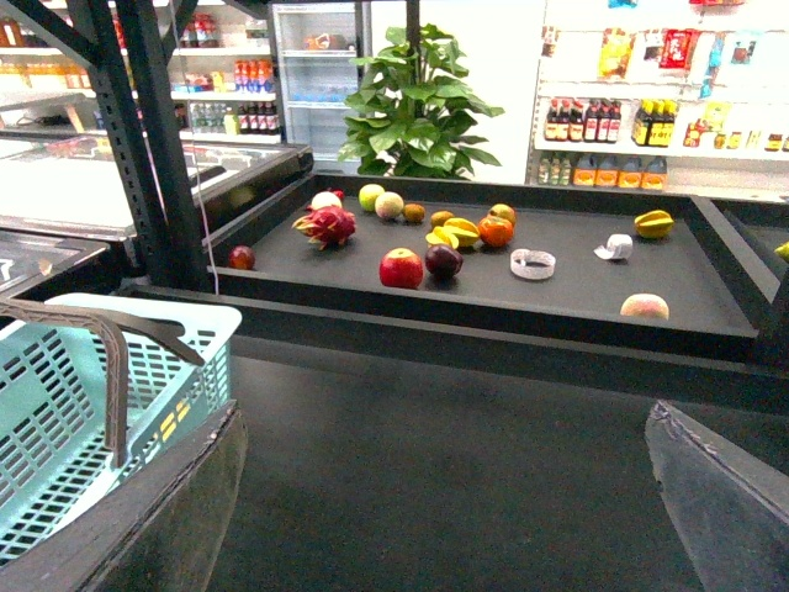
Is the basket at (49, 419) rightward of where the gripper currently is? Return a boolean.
False
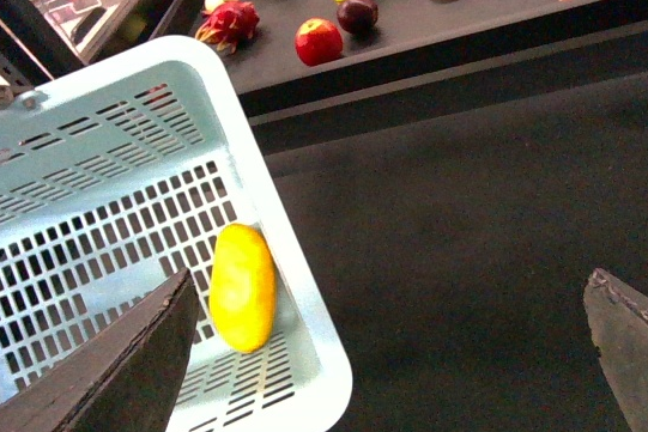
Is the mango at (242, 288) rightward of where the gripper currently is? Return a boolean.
False
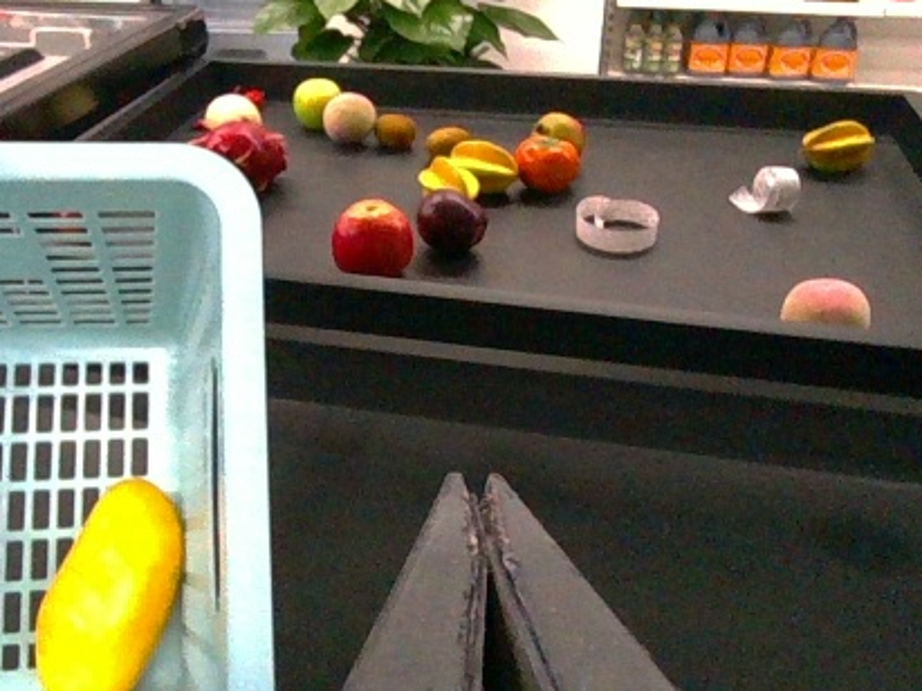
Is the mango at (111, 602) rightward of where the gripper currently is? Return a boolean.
False
